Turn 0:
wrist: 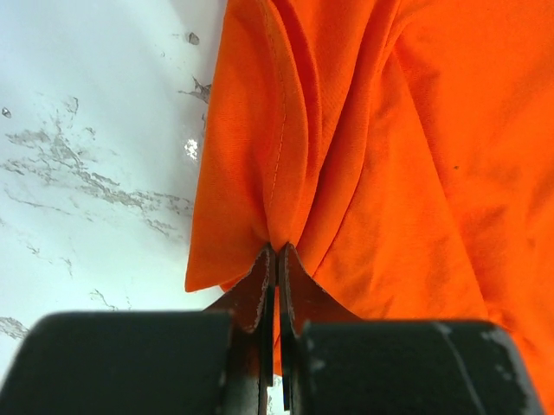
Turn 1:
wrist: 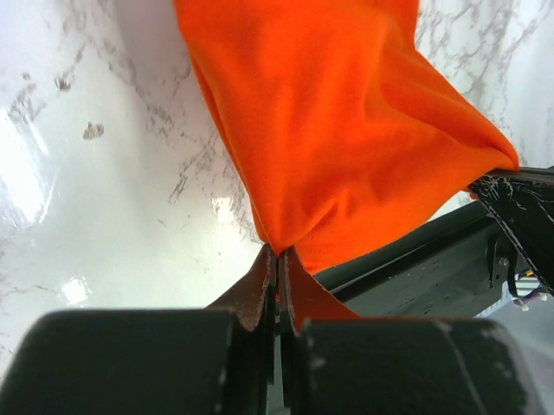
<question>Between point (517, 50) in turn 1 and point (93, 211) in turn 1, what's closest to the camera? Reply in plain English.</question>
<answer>Should be point (93, 211) in turn 1.</answer>
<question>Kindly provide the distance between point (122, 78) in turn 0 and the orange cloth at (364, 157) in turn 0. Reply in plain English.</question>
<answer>104 mm or so.</answer>
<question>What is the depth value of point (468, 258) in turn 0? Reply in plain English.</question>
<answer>About 180 mm from the camera.</answer>
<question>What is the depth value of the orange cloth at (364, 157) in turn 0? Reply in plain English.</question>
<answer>The depth is 149 mm.</answer>
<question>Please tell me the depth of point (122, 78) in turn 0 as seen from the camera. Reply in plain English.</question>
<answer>133 mm from the camera.</answer>
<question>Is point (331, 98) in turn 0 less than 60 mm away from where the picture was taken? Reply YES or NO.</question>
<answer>NO.</answer>
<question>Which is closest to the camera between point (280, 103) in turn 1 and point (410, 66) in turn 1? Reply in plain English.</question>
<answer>Closer: point (280, 103) in turn 1</answer>
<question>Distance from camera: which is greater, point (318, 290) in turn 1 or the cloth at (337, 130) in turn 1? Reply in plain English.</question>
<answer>The cloth at (337, 130) in turn 1 is the more distant one.</answer>
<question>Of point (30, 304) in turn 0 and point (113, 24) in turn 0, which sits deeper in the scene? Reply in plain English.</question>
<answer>Point (30, 304) in turn 0, it's more distant.</answer>
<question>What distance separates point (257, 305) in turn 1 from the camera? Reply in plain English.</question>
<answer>It's 82 mm away.</answer>
